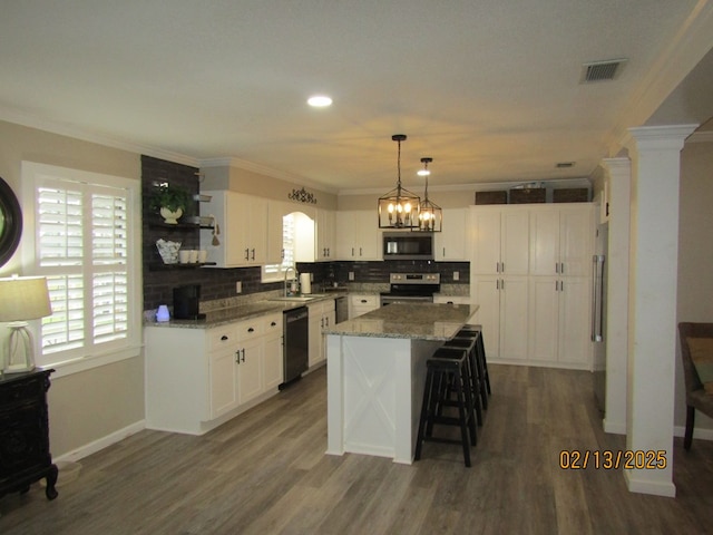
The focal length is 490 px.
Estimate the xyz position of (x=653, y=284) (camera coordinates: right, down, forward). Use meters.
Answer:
(1.82, 0.11, 2.99)

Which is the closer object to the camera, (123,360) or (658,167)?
(658,167)

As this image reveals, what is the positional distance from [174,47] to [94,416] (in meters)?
2.91

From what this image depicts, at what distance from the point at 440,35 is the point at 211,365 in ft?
10.3

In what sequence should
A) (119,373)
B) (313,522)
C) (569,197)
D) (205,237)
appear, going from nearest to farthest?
(313,522)
(119,373)
(205,237)
(569,197)

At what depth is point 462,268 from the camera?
7.11 metres

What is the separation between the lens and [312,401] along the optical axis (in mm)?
4945

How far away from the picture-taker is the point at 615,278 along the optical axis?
3.91 metres

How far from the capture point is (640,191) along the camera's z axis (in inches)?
118

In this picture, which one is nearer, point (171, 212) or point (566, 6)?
point (566, 6)

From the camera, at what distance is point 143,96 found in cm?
289

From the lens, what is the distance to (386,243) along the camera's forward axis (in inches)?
284

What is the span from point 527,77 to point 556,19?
651 mm

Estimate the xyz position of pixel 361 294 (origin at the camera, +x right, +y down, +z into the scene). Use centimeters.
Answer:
(7, 39, 700)

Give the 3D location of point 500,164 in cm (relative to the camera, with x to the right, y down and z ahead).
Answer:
(155, -111, 524)

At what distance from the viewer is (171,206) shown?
4258mm

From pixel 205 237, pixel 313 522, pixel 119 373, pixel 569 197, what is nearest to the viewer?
pixel 313 522

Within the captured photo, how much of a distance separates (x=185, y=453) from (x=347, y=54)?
309 centimetres

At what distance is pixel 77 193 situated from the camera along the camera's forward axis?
11.9 feet

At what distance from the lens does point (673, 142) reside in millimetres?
2920

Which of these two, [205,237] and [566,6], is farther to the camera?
[205,237]

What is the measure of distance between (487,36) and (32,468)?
347 centimetres

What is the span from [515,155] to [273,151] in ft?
7.59
